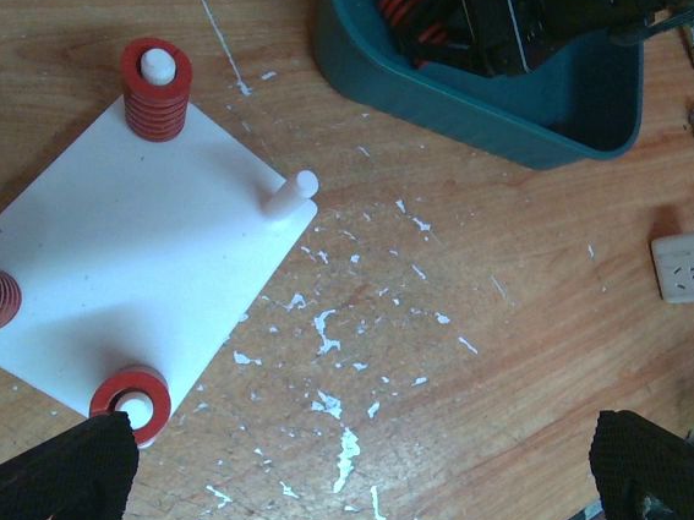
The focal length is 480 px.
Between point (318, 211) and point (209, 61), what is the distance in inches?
4.34

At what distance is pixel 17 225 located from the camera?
226mm

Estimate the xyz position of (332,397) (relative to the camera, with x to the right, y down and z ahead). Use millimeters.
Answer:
(-9, 82, 286)

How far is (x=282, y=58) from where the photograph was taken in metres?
0.31

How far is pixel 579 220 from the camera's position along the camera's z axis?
1.277 feet

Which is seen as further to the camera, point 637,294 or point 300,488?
point 637,294

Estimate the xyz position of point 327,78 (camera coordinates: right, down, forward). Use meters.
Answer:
(-0.013, -0.117, 0.309)

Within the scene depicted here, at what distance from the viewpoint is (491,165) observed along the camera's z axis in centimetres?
36.2

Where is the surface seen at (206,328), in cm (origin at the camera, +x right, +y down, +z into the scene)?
(-7.4, 3.6, 25.1)

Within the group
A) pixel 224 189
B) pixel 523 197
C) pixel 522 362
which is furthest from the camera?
pixel 523 197

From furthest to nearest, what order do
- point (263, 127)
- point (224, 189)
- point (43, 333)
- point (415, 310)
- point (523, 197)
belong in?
1. point (523, 197)
2. point (415, 310)
3. point (263, 127)
4. point (224, 189)
5. point (43, 333)

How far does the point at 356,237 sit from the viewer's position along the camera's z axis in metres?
0.31

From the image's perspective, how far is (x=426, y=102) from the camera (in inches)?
11.42

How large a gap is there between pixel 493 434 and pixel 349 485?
0.362 feet

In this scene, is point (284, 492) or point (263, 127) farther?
point (263, 127)

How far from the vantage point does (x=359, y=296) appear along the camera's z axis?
11.93 inches

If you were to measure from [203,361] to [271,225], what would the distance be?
8.2 cm

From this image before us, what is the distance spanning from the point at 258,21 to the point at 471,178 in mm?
180

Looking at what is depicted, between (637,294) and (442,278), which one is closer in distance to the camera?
(442,278)

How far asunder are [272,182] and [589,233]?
272 mm

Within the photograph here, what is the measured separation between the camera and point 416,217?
1.078 feet

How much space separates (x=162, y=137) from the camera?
24.9 cm

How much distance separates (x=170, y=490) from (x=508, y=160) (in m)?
0.32
